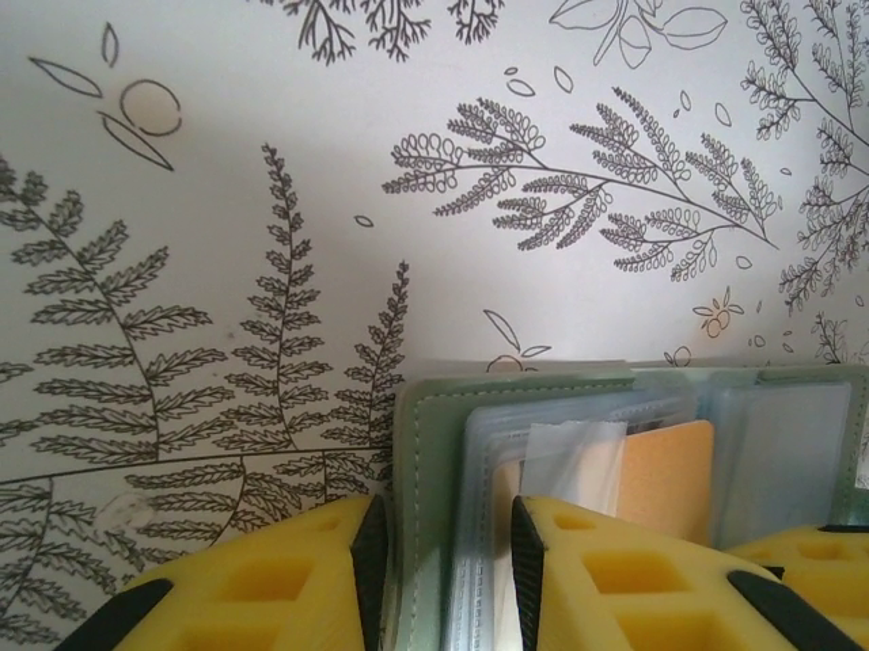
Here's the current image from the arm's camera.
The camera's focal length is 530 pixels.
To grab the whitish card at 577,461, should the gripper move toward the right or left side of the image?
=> Right
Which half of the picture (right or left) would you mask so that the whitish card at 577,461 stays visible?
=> Left
